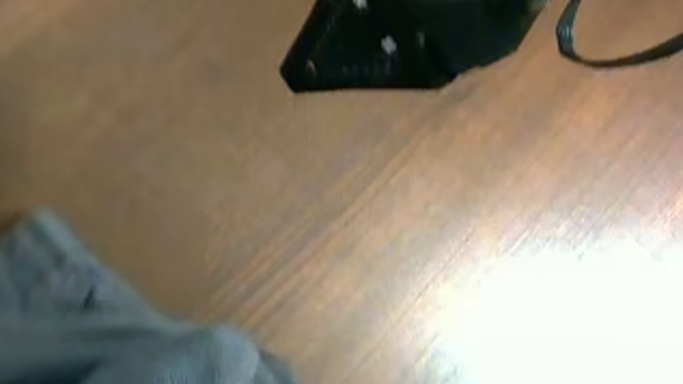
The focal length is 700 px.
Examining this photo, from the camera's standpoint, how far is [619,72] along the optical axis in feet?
2.19

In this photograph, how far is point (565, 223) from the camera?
0.59 meters

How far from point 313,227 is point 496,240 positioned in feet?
0.47

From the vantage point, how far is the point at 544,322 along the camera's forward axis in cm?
55.2

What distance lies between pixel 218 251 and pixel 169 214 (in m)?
0.04

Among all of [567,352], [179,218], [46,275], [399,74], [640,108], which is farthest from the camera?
[640,108]

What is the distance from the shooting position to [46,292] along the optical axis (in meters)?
0.43

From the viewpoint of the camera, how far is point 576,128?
62.9 cm

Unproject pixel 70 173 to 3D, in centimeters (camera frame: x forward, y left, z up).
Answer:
(46.8, 19.0, 1.3)

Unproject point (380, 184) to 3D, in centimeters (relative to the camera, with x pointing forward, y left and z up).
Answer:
(54.8, -2.7, 0.6)

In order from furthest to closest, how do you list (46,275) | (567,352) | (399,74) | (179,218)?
(567,352) → (179,218) → (46,275) → (399,74)

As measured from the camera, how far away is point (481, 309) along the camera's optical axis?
0.54 meters

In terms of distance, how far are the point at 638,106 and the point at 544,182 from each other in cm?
13.0

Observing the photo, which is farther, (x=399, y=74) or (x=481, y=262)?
(x=481, y=262)

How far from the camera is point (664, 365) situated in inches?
22.60

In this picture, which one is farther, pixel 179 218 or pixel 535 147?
pixel 535 147

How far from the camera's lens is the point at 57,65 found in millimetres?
493

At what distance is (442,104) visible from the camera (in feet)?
1.95

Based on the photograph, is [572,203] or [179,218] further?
[572,203]

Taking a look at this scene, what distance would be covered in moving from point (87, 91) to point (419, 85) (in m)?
0.30

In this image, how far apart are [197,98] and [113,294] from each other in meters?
0.17

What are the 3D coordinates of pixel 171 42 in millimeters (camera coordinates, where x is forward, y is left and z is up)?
(531, 133, 117)

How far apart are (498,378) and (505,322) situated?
0.04 m
